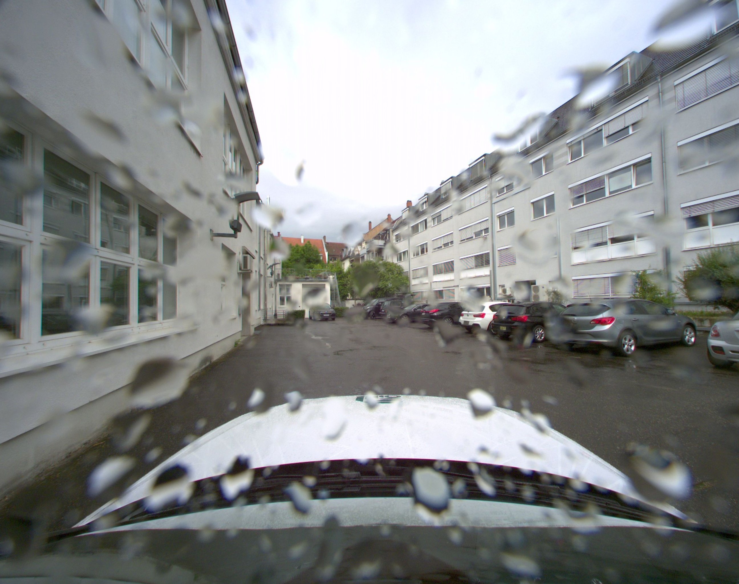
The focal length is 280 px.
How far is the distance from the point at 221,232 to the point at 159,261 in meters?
2.90

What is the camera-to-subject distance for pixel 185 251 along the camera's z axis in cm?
589

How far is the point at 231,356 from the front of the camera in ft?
25.2

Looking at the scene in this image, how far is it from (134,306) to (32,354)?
1706mm

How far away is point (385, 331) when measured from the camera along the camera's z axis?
1394cm

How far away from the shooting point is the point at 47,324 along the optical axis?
2730 mm

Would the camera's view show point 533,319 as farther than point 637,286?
No

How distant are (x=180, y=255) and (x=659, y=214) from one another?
20904mm

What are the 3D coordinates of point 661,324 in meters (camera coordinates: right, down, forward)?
(7.88, 0.94, 7.62)

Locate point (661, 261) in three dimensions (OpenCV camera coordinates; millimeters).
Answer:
(14803, -1493, 14281)

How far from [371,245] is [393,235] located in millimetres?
4962

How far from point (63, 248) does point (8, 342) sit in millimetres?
1041

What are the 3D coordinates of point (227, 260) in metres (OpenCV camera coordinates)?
(-4.90, -0.98, 9.19)

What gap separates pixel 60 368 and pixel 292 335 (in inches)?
403

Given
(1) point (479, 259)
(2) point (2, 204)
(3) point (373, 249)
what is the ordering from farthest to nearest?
(3) point (373, 249) > (1) point (479, 259) > (2) point (2, 204)

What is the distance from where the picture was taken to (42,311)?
2.67m

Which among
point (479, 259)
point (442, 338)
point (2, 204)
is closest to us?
point (2, 204)

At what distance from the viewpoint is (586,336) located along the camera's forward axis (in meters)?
7.45

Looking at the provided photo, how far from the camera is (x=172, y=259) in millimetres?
5783

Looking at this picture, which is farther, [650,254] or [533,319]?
[650,254]

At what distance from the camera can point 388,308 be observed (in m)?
22.9

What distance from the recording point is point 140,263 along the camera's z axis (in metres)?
4.34

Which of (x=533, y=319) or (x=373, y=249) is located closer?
(x=533, y=319)
